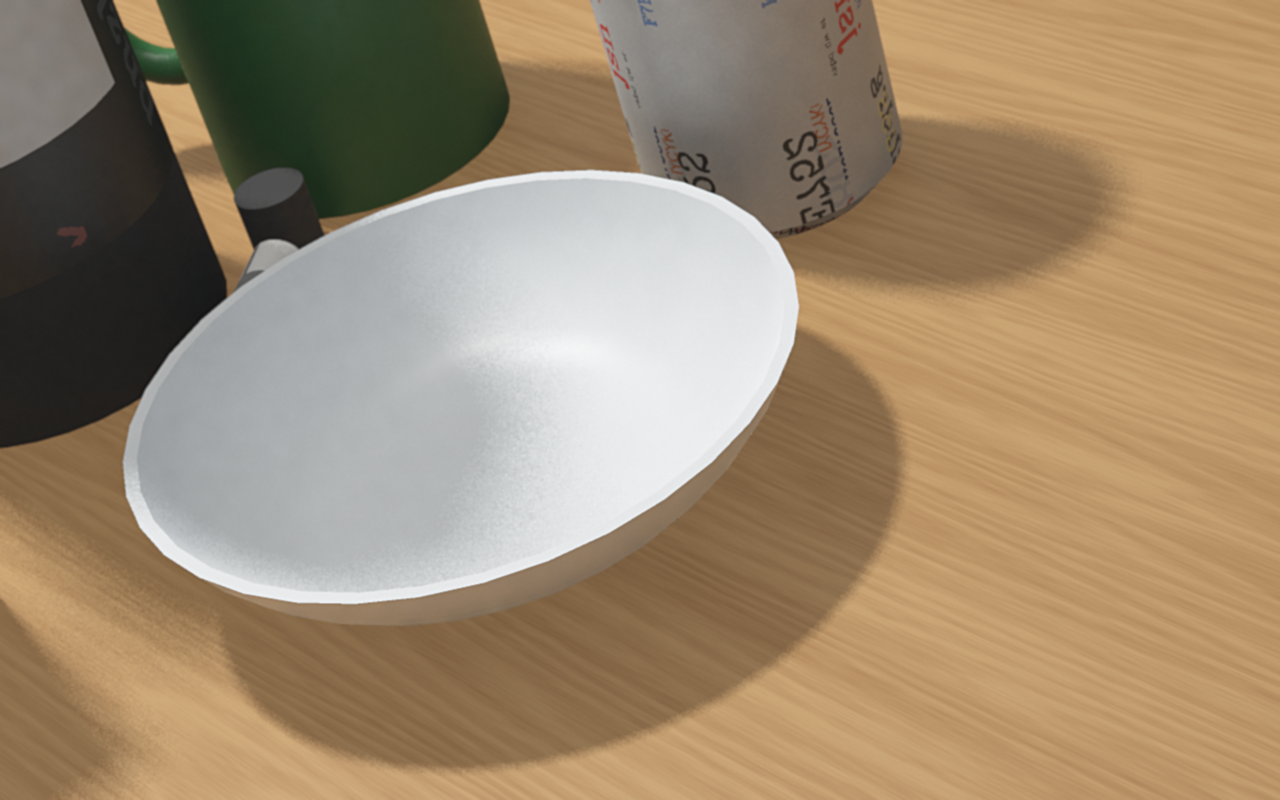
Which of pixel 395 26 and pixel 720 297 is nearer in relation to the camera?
pixel 720 297

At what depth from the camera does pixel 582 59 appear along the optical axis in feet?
2.428

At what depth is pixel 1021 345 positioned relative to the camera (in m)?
0.591

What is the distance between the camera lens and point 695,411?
589mm

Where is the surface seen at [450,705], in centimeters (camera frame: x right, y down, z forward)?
(-3.7, 6.0, 54.4)

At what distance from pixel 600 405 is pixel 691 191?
0.051 m

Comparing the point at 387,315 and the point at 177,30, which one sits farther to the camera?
the point at 177,30

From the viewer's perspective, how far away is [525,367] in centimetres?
62.4

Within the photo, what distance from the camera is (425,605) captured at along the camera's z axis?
0.523 m

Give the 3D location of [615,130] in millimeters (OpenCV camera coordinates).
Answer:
(-6, -68, 706)

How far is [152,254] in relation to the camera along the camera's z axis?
65.3cm

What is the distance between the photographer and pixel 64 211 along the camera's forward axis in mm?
631

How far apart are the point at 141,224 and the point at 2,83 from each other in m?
0.053

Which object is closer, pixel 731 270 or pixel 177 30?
pixel 731 270

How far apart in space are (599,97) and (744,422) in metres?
0.204

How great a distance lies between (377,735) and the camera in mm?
542

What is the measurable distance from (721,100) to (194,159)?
0.624ft

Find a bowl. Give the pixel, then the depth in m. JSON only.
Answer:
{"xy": [464, 398], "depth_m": 0.620}
